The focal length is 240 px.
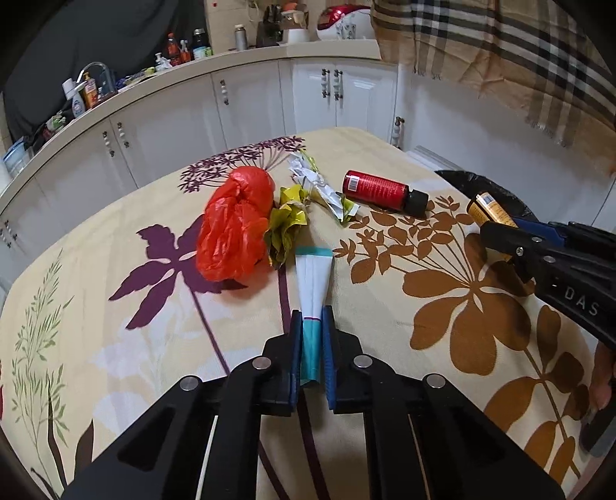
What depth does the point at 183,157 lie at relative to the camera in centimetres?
82.2

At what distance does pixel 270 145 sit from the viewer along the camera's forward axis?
28.1 cm

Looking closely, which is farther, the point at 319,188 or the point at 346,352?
the point at 319,188

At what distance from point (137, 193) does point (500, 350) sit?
40.4 cm

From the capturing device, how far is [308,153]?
259 mm

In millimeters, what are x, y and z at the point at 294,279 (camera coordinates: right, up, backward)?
(-11, -13, -148)

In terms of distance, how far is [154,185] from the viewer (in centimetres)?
25.1

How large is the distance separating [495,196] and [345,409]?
1.617ft

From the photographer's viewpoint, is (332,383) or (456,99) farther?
(456,99)

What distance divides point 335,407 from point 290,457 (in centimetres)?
5.2

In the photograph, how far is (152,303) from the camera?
0.138 meters

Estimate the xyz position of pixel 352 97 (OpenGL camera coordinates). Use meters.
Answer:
(0.134, 0.524, -0.633)

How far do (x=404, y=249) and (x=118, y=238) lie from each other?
272mm

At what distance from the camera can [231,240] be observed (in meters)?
0.127

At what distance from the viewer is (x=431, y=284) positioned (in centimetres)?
13.9

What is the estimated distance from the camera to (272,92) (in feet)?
2.739

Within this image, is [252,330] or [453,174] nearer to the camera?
[252,330]
